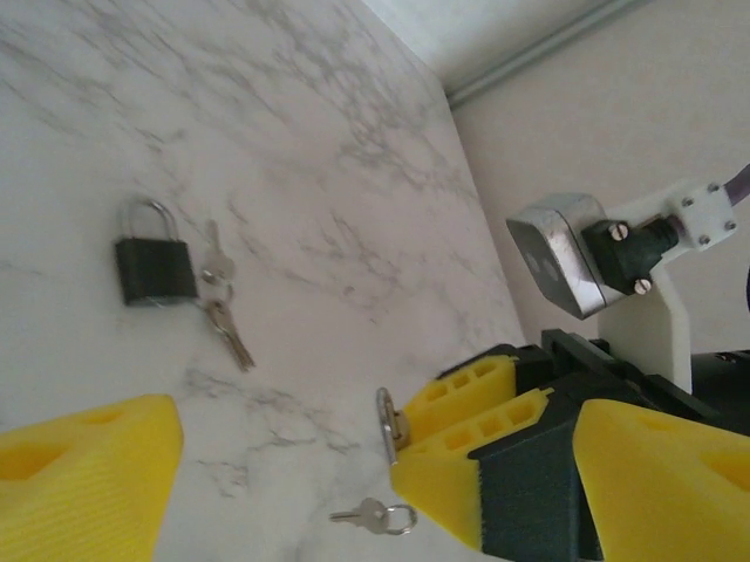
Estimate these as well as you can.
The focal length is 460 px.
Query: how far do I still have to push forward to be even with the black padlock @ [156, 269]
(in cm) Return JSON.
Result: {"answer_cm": 10.0}
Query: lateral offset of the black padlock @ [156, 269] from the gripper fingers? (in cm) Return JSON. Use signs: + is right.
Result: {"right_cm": -9.5}
